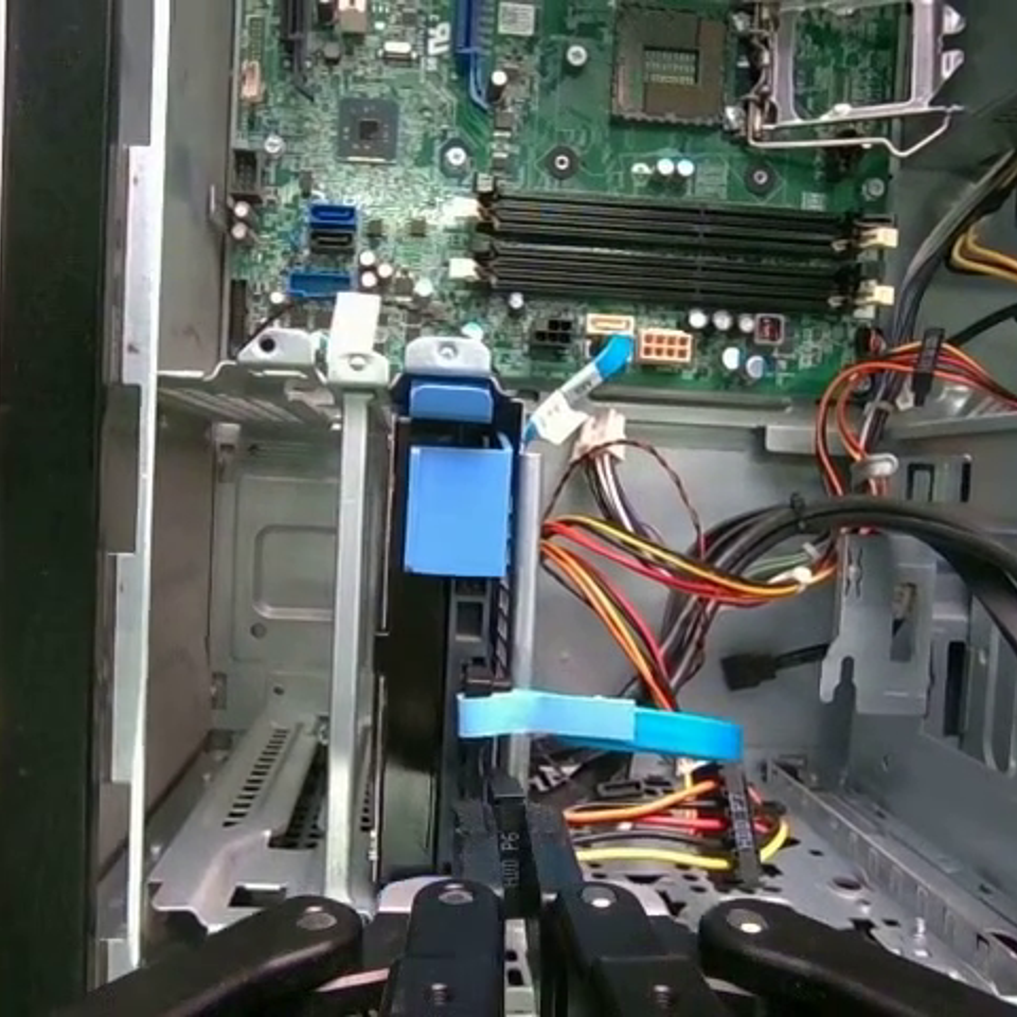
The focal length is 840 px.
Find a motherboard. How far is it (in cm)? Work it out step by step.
Pixel: (528, 170)
Edge pixels: (229, 198), (886, 198)
Apparent size = 886 - 229 = 657 px
True size ≈ 24.2 cm
Distance from the camera = focal length * true size / apparent size = 840 * 24.2 / 657 = 30.9 cm
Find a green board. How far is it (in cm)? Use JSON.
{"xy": [551, 111], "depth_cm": 30.5}
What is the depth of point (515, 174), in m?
0.30
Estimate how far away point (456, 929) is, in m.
0.10
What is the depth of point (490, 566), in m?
0.17
